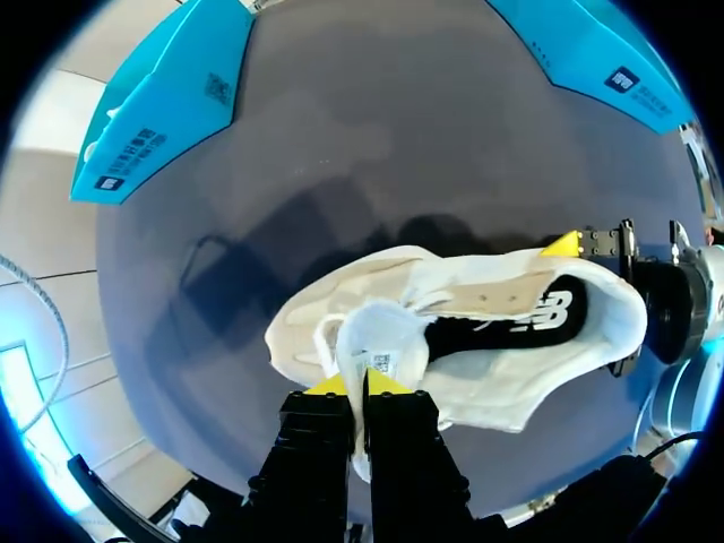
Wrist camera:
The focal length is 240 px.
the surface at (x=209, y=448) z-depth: 29.1 centimeters
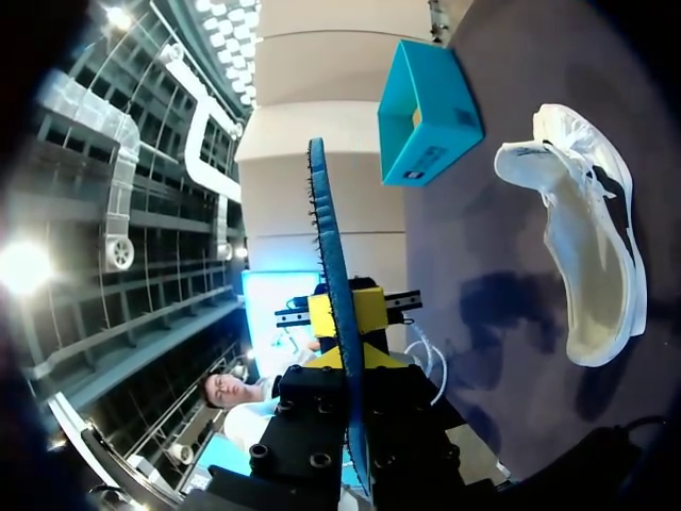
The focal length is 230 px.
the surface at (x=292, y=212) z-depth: 181.0 centimeters
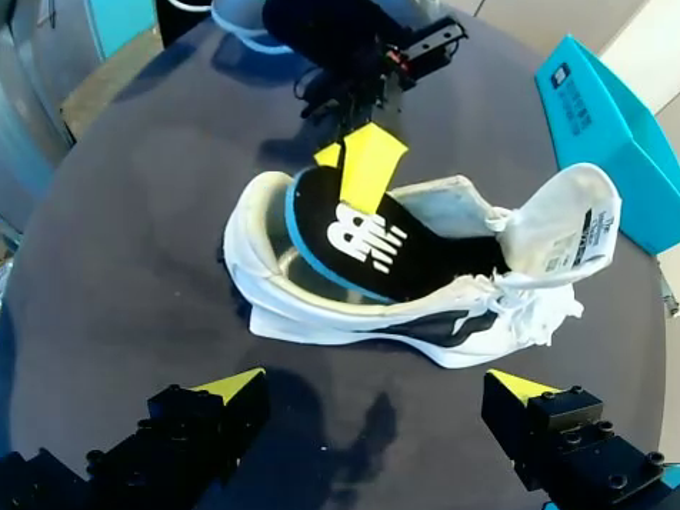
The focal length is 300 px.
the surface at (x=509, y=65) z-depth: 46.7 centimeters
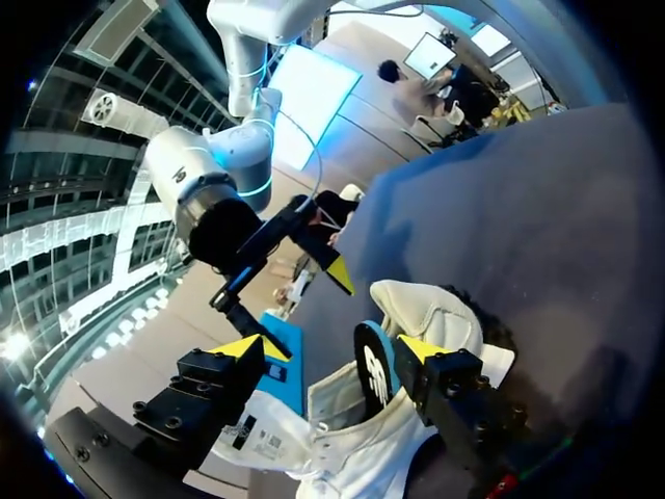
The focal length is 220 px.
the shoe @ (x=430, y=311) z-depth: 11.9 centimeters
